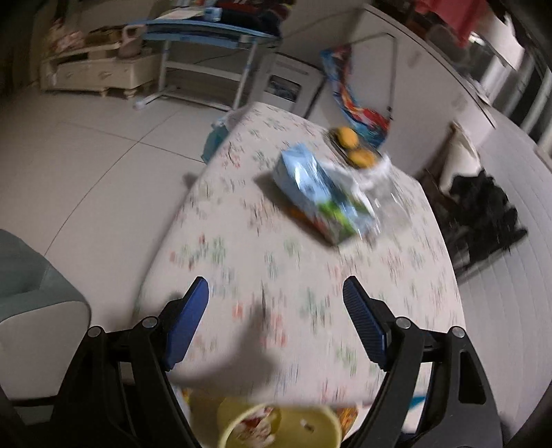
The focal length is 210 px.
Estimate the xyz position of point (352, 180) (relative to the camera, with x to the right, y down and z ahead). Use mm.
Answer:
(83, -47, 213)

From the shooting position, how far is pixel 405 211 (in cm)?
37.4

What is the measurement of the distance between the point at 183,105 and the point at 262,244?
1.335 meters

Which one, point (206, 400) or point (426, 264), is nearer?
point (206, 400)

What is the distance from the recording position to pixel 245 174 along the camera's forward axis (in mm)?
266

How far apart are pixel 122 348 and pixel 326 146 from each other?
0.426 meters

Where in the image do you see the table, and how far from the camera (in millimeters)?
[262, 262], 200 millimeters

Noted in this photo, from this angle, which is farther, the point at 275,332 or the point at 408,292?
the point at 408,292

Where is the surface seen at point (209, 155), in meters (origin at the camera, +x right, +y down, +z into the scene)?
(-0.195, -0.203, 0.589)

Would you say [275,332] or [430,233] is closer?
[275,332]

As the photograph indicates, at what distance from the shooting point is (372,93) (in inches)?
36.99

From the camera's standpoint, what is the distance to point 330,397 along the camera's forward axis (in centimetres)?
13.7

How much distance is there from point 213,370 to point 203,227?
0.131 metres

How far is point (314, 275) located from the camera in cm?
21.3

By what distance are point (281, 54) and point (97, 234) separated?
1.211 metres

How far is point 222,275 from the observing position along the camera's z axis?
0.582 feet

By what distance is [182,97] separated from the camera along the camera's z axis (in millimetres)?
1152

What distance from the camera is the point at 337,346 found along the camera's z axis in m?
0.171
